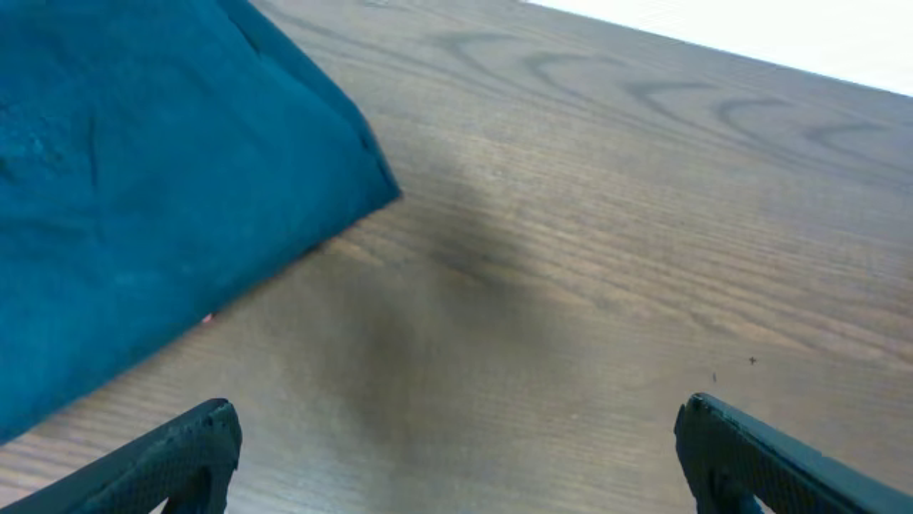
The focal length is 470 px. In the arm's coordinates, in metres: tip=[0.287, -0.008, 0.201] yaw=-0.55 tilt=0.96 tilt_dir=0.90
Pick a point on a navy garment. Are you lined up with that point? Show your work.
Navy garment: pixel (191, 159)
Spot straight below the gripper: (395, 475)
Error right in the picture ≈ -0.134 m
Error up in the picture ≈ 0.158 m
Picture right, in the arm's axes = (cos(yaw), sin(yaw)) = (cos(-0.55), sin(-0.55)) = (0.853, -0.523)
Picture up, in the arm's axes = (-sin(yaw), cos(yaw)) = (0.523, 0.853)
Move = error right * picture right + error up * picture up = -0.134 * (0.853, -0.523) + 0.158 * (0.523, 0.853) = (-0.032, 0.205) m
Goal = tip + move = (0.287, -0.008) + (-0.032, 0.205) = (0.255, 0.197) m
Length of the move = sqrt((-0.032)^2 + 0.205^2) = 0.207 m
Lined up (within 0.02 m)? 0.207 >= 0.02, so no
